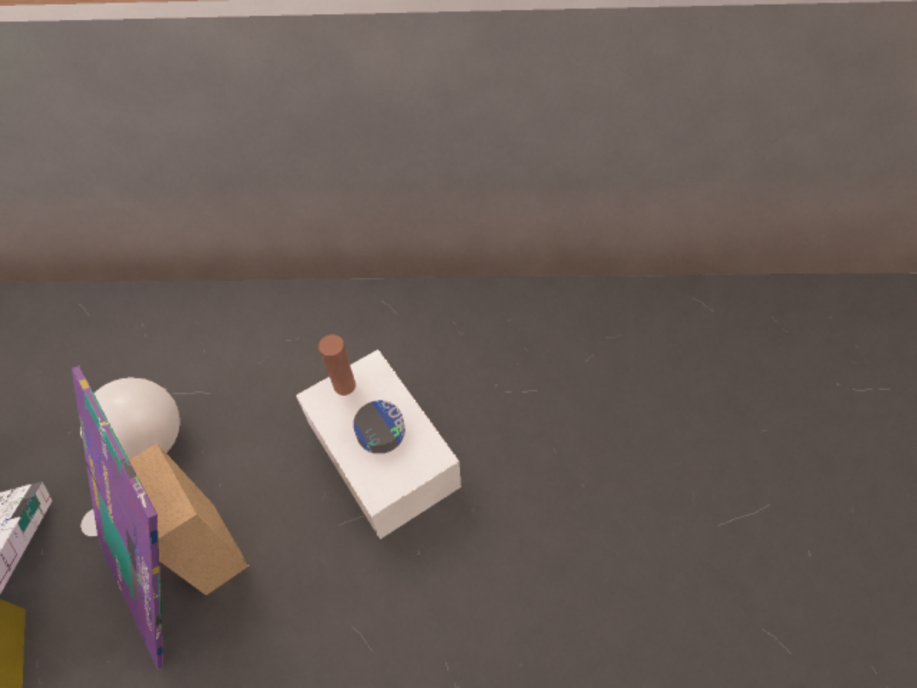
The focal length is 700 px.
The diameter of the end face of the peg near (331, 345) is 1.7 cm.
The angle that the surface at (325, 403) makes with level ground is 0°.
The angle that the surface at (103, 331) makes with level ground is 0°.
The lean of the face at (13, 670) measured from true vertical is 0°.
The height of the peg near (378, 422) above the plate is 1.4 cm.
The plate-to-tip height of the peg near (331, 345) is 5.5 cm.
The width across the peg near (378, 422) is 3.5 cm.
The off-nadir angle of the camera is 33°.
